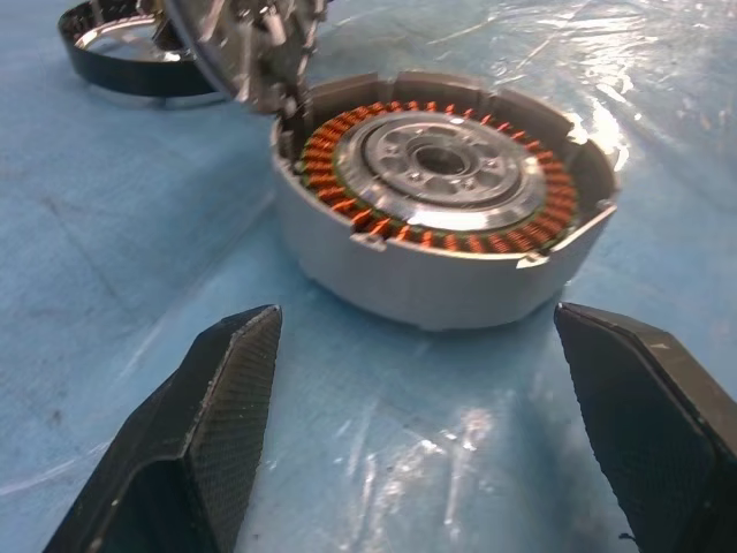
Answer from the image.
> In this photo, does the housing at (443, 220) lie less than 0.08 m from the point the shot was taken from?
nope
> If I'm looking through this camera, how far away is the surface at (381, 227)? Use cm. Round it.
11 cm or so.
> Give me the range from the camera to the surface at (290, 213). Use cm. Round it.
It's 11 cm away.
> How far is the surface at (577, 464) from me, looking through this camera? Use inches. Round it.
Roughly 4 in.
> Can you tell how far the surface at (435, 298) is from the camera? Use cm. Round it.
Maybe 11 cm.
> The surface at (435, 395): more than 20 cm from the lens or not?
nope
